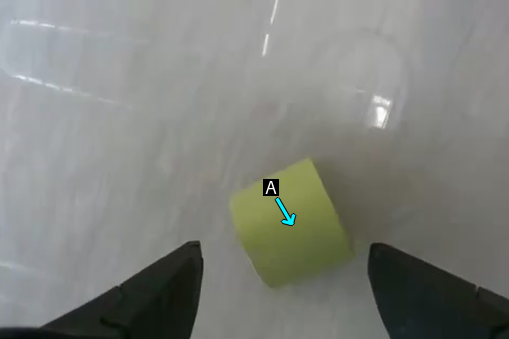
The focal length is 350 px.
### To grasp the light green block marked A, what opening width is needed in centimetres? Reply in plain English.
I'd put it at 3.2 cm.

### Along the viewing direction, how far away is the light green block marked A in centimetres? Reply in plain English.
I'd say 11.2 cm.

